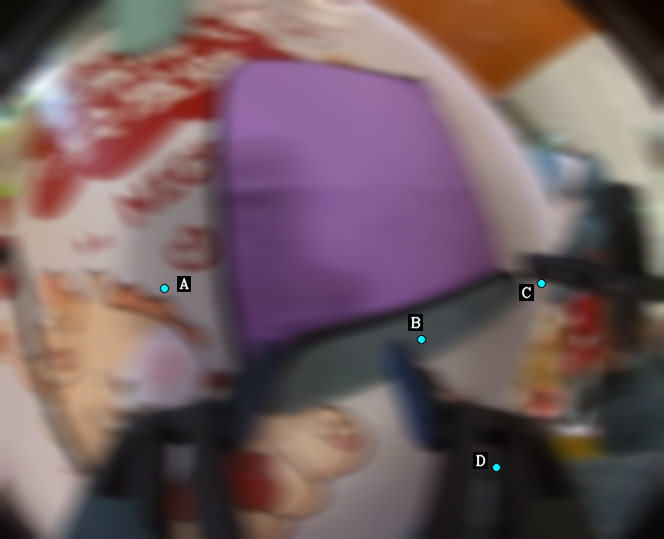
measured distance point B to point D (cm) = 13.2
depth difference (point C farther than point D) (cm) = 26.0
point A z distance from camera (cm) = 14.0
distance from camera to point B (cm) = 18.0
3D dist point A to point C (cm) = 48.2
